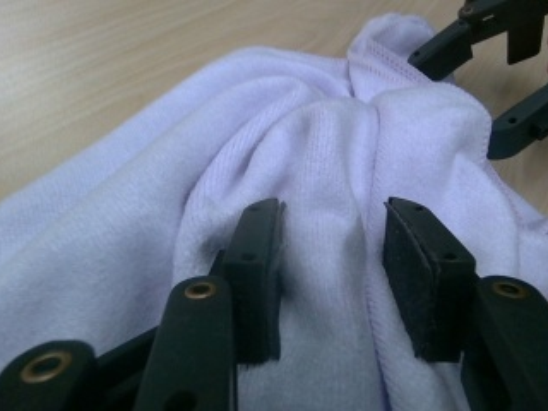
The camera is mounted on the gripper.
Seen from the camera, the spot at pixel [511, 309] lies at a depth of 6 centimetres.
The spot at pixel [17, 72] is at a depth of 18 centimetres.
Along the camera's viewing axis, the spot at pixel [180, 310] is 7 centimetres out.
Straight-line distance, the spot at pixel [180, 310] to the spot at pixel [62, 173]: 9 centimetres.
